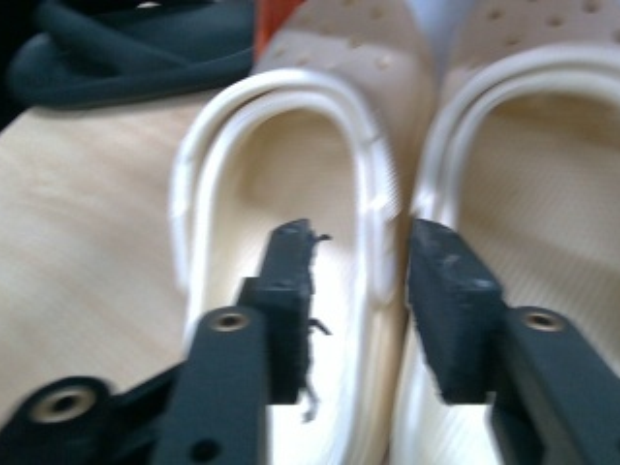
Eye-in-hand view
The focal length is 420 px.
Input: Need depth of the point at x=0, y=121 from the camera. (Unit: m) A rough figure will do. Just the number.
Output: 0.42
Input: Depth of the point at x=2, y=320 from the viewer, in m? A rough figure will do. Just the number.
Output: 0.28
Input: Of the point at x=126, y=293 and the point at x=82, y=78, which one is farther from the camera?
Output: point at x=82, y=78
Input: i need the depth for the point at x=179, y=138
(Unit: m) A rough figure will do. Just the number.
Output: 0.32
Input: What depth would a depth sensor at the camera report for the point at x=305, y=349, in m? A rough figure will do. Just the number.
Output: 0.08
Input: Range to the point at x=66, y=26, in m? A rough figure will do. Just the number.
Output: 0.37
